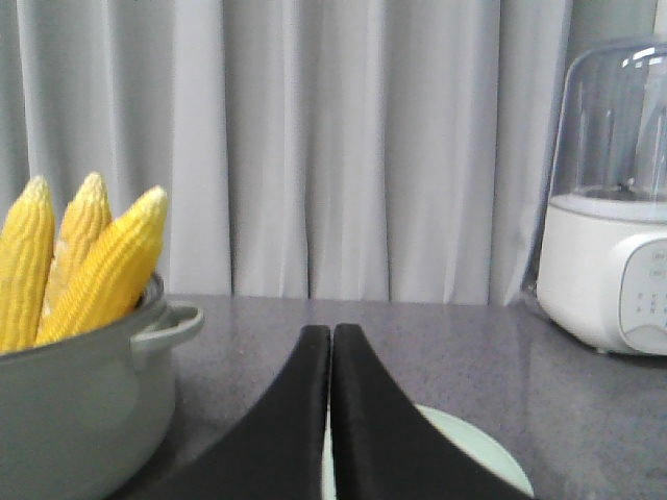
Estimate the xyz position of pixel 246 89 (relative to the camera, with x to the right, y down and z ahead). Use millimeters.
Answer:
(-131, -216, 775)

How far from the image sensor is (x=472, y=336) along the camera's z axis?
2.242ft

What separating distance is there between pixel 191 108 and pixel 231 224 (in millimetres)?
184

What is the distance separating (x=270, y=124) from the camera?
0.78 meters

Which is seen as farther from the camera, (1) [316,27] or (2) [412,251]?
(2) [412,251]

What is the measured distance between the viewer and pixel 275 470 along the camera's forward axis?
0.06 metres

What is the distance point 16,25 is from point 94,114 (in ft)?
0.55

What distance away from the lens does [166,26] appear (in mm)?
762

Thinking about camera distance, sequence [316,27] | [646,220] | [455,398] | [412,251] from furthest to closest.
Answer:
[412,251]
[316,27]
[646,220]
[455,398]

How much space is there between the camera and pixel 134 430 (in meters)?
0.37

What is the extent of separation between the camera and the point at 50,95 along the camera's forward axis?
0.78m

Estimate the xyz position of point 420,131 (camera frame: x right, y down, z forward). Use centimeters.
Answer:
(13.1, -15.4, 78.0)

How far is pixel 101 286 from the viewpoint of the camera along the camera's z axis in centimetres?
36.2

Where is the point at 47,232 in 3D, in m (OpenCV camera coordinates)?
(-0.260, -0.001, 0.474)

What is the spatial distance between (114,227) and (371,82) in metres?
0.48

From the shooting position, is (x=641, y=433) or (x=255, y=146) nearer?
(x=641, y=433)

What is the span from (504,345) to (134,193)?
1.902 feet

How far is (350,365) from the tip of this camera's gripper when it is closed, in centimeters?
2.5

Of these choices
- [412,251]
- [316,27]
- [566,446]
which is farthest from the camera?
[412,251]

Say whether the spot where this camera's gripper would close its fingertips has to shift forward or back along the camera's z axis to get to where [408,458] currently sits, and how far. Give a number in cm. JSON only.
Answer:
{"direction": "back", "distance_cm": 5.3}

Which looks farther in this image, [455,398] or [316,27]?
[316,27]

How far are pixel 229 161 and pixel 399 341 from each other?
0.37 m

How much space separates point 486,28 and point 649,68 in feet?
0.70

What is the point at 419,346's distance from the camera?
651 mm

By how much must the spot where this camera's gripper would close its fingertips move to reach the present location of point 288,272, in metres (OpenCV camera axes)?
(-0.073, 0.032, 0.698)

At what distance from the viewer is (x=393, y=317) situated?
0.75 meters

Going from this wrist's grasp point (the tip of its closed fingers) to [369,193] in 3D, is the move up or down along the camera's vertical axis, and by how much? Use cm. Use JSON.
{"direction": "up", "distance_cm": 9.1}
